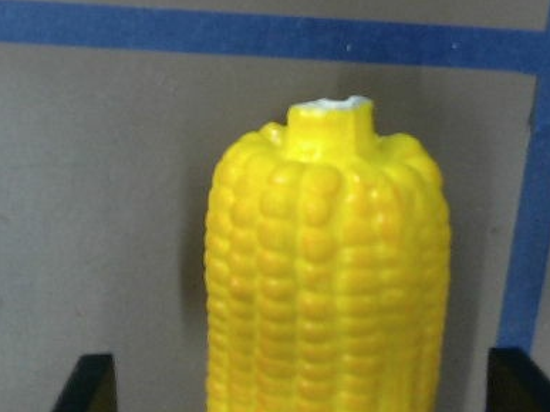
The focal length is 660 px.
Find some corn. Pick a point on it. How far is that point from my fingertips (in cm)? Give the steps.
Where the fingertips would meet: at (297, 370), depth ≈ 16.0 cm
Corn: at (326, 222), depth ≈ 11.8 cm
Forward = object depth − fingertip depth = 11.8 − 16.0 = -4.2 cm
Right of the fingertips ≈ 0.2 cm
Down from the fingertips ≈ -4.2 cm
Straight-line distance = √(forward² + right² + down²) = √((-4.2)² + 0.2² + (-4.2)²) = 5.9 cm
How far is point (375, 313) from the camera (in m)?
0.12
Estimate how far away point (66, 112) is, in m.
0.16
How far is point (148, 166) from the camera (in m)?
0.16
